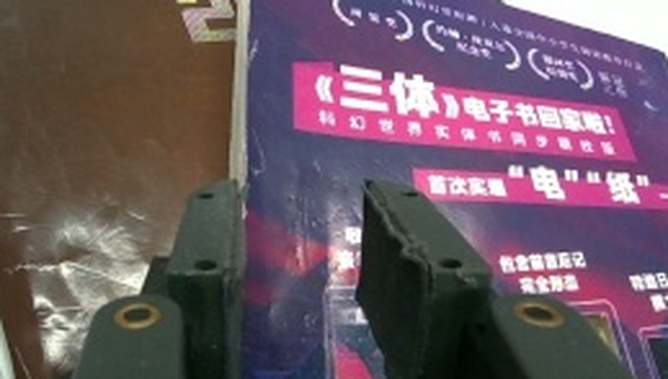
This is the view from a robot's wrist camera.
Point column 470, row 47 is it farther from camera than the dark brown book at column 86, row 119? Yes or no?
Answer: yes
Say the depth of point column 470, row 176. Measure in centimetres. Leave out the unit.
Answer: 17.2
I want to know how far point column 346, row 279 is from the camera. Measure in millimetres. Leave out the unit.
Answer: 135
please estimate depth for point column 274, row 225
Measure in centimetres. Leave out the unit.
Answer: 13.4
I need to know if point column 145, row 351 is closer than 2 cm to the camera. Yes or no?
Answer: no
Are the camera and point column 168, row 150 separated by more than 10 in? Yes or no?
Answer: no
